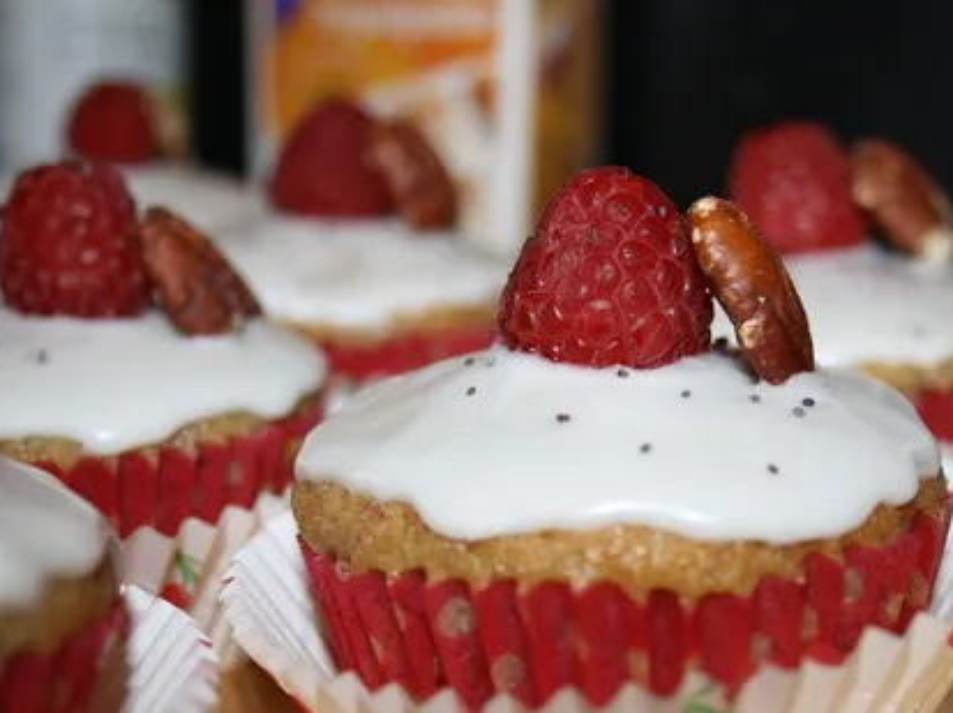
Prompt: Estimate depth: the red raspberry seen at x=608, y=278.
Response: 25.3 centimeters

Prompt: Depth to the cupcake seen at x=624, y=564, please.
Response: 24.1 centimeters

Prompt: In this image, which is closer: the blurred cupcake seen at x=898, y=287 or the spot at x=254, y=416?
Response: the spot at x=254, y=416

